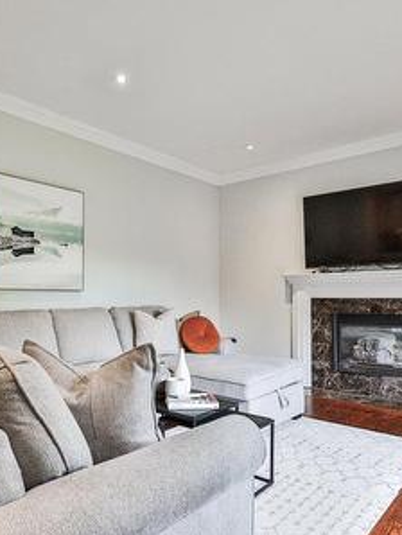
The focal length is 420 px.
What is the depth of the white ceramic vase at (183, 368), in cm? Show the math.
Opposite edges: (179, 349), (188, 393)
Actual span ~ 25.3 cm
Span in pixels = sqrt((188 - 179)**2 + (393 - 349)**2) = 45 px
Depth = focal length * actual span / span in pixels = 420 * 25.3 / 45 = 236.1 cm
